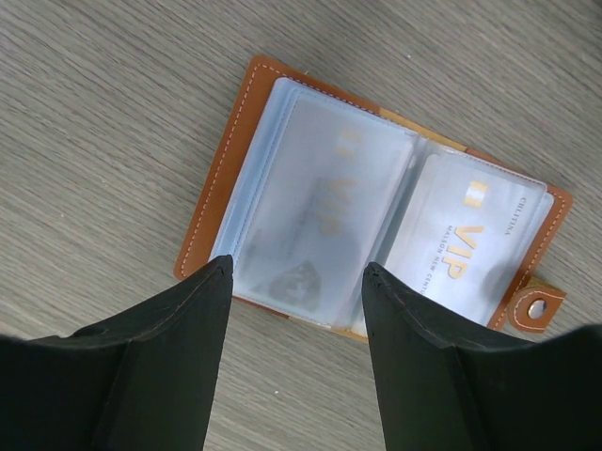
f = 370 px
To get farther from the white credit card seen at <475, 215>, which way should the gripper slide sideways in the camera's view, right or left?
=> left
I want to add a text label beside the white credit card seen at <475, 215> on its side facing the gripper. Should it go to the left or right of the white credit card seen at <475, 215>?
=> left
